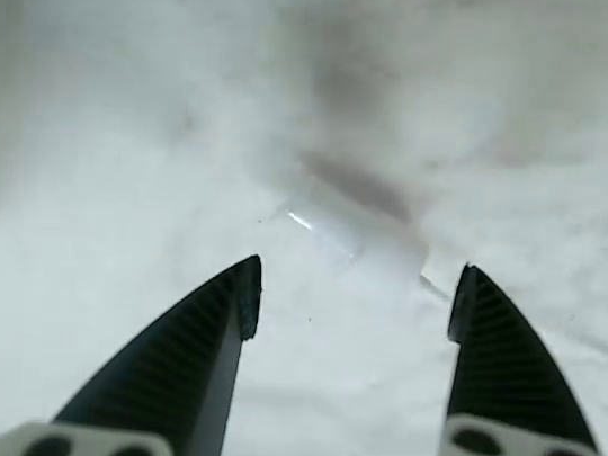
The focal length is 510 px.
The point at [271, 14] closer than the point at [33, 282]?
yes
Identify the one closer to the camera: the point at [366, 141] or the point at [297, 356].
That would be the point at [366, 141].
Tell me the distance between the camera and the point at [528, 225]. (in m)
0.166 meters.
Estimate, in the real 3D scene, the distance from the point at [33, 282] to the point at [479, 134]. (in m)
Just about 0.171 meters.
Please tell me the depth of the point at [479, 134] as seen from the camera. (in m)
About 0.153 meters from the camera.
